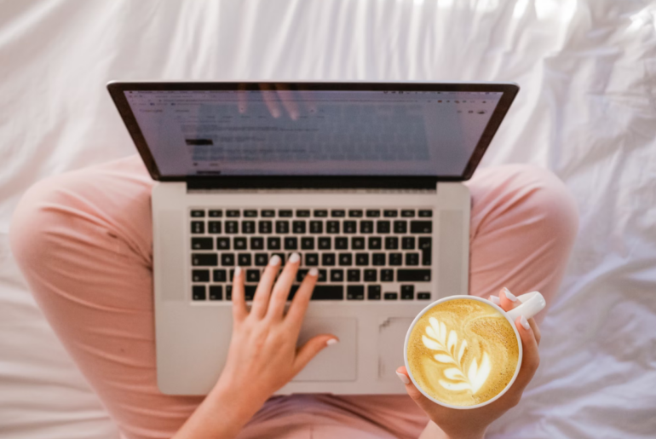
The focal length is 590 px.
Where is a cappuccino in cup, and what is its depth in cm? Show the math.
Location: (466, 349)
Edges: (411, 378), (544, 303)
Size in the image = √((544 - 411)² + (378 - 303)²) = 153 px
True size ≈ 12.6 cm
Depth = focal length × true size / size in the image = 590 × 12.6 / 153 = 48.6 cm
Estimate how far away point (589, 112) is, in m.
0.744
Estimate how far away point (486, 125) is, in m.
0.577
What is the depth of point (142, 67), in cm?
73.2
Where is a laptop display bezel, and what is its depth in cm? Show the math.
Location: (315, 180)
Edges: (131, 135), (496, 132)
Size in the image = √((496 - 131)² + (135 - 132)²) = 365 px
True size ≈ 39.1 cm
Depth = focal length × true size / size in the image = 590 × 39.1 / 365 = 63.2 cm
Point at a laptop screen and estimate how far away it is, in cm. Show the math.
Location: (312, 129)
Edges: (138, 125), (482, 129)
Size in the image = √((482 - 138)² + (129 - 125)²) = 344 px
True size ≈ 33.8 cm
Depth = focal length × true size / size in the image = 590 × 33.8 / 344 = 58.0 cm
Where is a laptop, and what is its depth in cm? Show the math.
Location: (312, 208)
Edges: (155, 242), (475, 167)
Size in the image = √((475 - 155)² + (242 - 167)²) = 329 px
True size ≈ 35.2 cm
Depth = focal length × true size / size in the image = 590 × 35.2 / 329 = 63.1 cm
